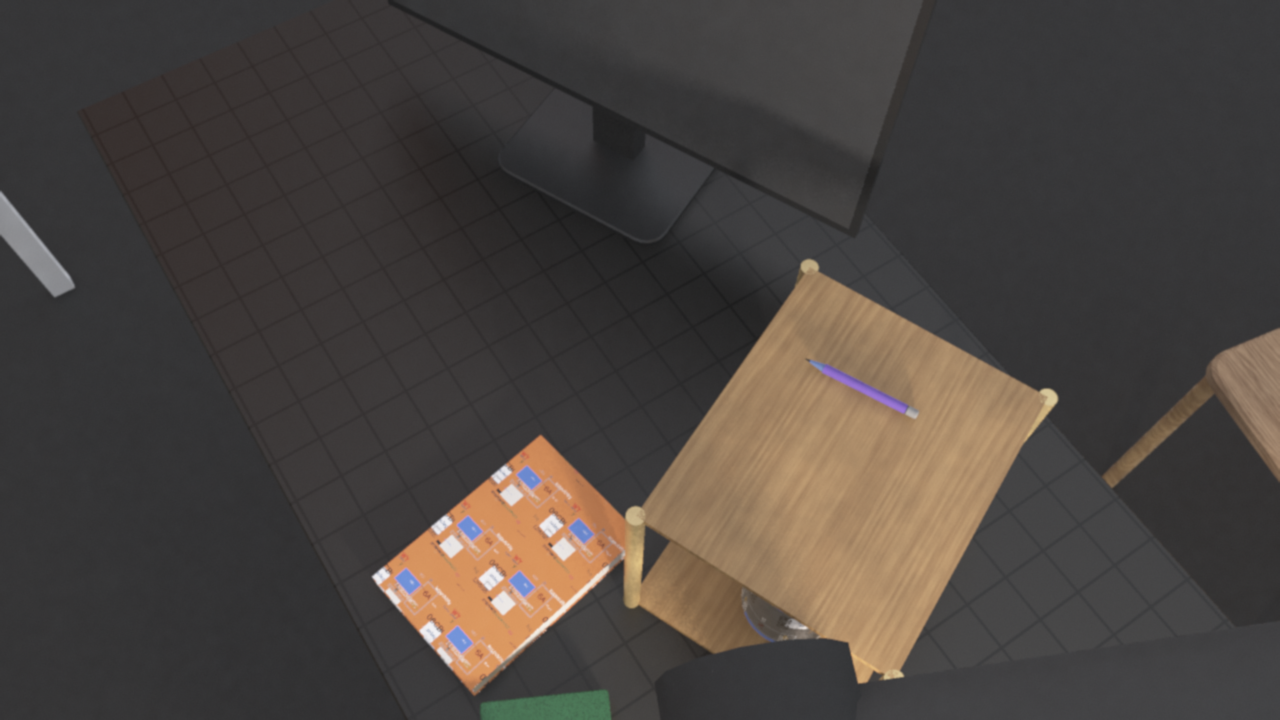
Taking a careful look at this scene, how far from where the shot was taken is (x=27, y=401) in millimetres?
2160

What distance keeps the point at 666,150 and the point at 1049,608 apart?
2.097ft

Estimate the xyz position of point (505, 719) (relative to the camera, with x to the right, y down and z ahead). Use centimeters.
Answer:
(-11.6, 31.0, 97.1)

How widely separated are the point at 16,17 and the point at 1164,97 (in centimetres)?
265.5

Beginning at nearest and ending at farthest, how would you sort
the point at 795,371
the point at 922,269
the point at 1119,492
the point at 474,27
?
the point at 795,371, the point at 474,27, the point at 1119,492, the point at 922,269

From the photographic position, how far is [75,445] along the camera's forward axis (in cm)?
212.0

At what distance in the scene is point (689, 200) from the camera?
1266 millimetres

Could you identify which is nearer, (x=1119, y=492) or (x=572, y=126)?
(x=572, y=126)

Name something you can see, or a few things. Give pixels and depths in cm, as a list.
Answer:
- pen [866,389]: 90.1 cm

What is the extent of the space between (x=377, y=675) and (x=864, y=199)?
4.196 feet

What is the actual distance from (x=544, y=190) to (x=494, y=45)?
0.17 m

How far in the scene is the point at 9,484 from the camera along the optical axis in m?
2.08

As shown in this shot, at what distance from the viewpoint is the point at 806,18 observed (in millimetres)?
955

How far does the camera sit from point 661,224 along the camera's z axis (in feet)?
4.09

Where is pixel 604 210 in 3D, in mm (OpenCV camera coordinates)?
(-40, -167, 1256)

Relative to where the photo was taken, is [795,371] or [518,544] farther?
[518,544]

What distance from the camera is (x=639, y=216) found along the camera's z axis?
4.110 ft

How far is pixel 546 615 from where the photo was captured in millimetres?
1027
